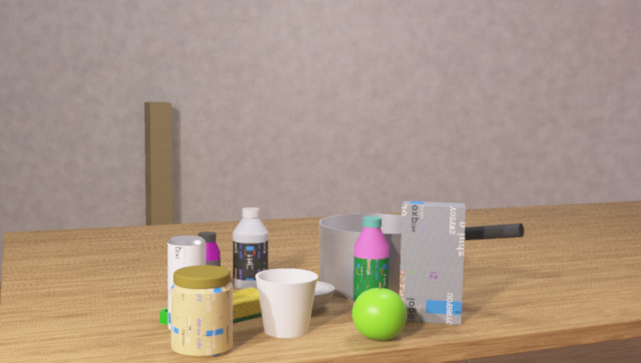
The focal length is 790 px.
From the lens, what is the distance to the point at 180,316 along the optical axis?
1012 millimetres

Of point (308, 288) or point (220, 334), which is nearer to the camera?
point (220, 334)

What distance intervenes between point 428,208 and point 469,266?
1.435 feet

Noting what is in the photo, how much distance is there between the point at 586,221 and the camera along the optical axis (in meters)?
2.096

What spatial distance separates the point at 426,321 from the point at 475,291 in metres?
0.217

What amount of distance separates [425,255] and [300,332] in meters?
0.220

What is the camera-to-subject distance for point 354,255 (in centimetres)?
123.9

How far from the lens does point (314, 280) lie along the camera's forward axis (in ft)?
3.635

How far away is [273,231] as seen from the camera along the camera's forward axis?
189.8 cm

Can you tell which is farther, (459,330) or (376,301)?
(459,330)

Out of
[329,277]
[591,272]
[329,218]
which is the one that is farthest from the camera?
[591,272]

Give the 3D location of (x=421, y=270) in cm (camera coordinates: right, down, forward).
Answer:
(15.1, 13.3, 117.7)

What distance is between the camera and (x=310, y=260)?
1.590 meters

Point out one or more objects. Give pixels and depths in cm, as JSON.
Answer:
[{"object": "cup", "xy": [286, 301], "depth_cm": 109.0}, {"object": "bottle", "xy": [370, 258], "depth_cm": 121.4}, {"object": "jar", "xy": [202, 311], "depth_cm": 100.5}, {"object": "box", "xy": [432, 261], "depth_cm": 117.2}]

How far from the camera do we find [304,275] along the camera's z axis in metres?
1.159

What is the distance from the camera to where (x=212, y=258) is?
1299mm

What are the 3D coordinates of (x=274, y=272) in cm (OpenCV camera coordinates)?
(-6.9, 13.5, 116.2)

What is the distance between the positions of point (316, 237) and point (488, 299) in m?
0.591
